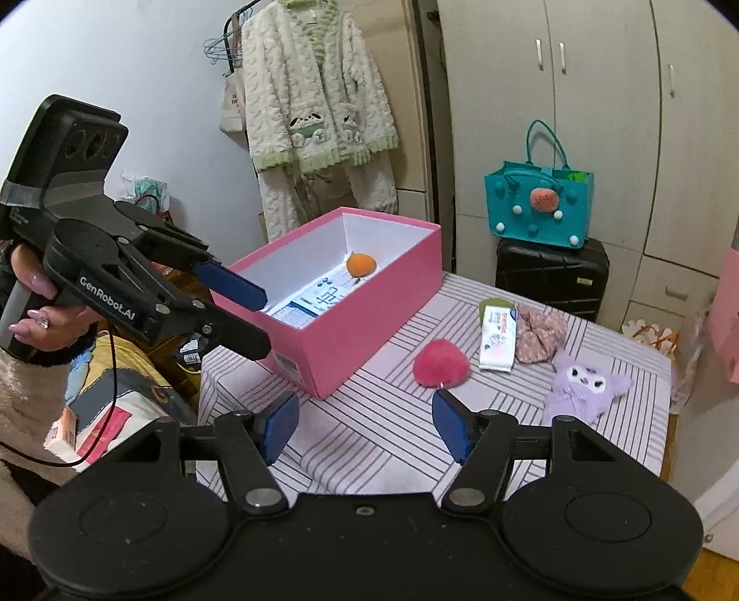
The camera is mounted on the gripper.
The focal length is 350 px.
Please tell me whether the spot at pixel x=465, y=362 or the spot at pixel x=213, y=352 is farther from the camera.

The spot at pixel x=213, y=352

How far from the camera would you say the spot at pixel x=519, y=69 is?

73.3cm

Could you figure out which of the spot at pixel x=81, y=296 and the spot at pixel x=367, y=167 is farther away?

The spot at pixel x=367, y=167

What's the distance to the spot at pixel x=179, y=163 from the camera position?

121.5cm

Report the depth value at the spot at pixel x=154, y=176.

115.3cm

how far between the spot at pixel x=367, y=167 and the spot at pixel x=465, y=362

108.4cm

